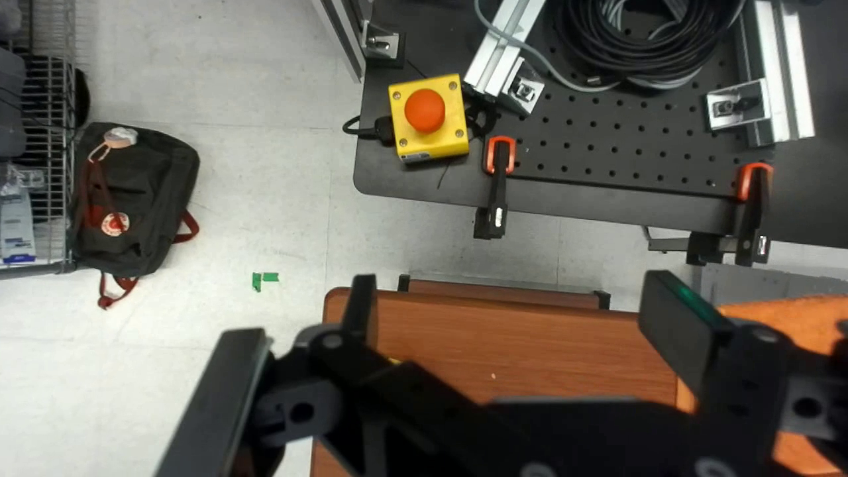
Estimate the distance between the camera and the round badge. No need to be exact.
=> 1.2 meters
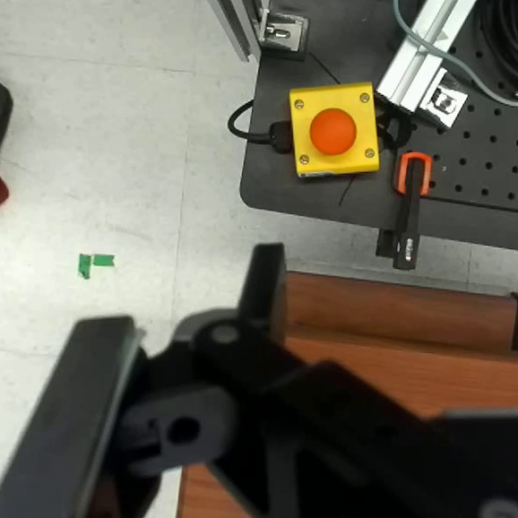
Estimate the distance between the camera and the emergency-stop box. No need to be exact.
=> 0.5 meters
